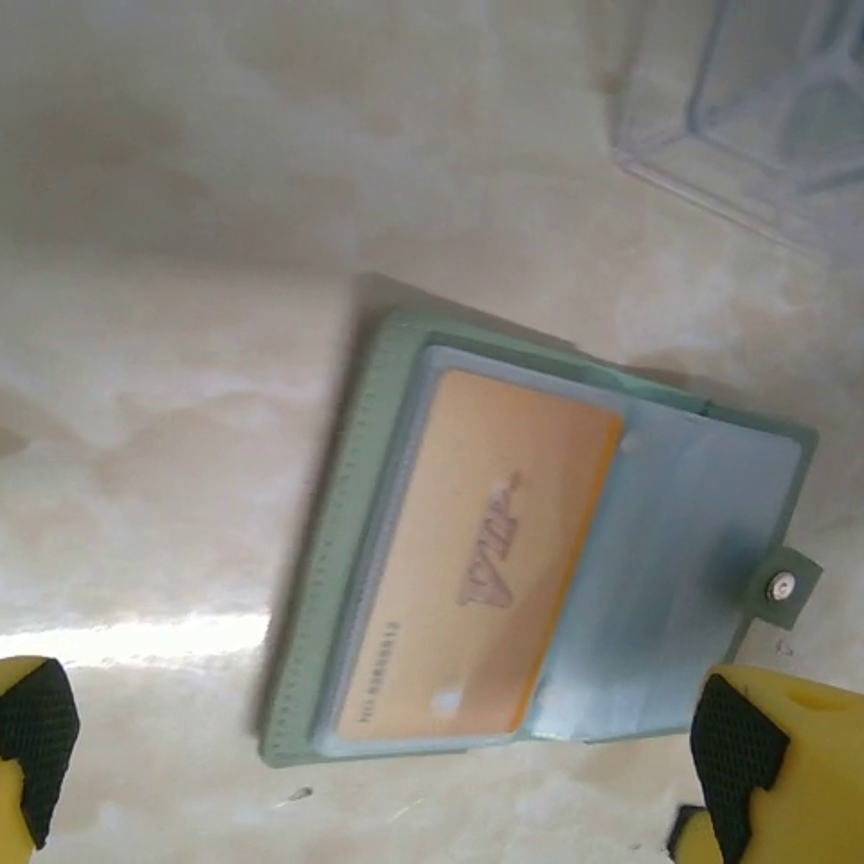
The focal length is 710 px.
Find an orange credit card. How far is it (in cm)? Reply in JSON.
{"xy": [506, 551], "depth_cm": 16.3}
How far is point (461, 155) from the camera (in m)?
0.145
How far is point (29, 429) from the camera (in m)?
0.123
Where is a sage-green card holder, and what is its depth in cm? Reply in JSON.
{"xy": [350, 540], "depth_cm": 14.9}
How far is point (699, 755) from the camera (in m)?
0.093
